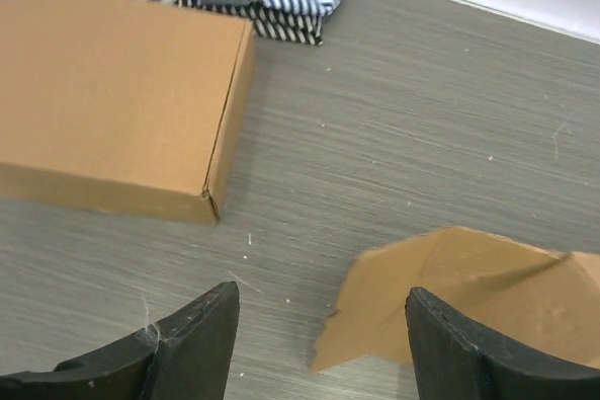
Query: How much left-right adjustment before the fingers are lined up with the cardboard at 124,91?
a) right by 6.4 inches
b) left by 6.4 inches
Result: b
Query: How far does the arm still need to advance before the fingertips are even with the cardboard at 124,91?
a) 8.7 inches
b) 14.5 inches
Result: a
Query: how far left or right do the fingers have to go to be in line with the cloth at 275,24
a) left by 2.1 inches
b) right by 2.1 inches
Result: a
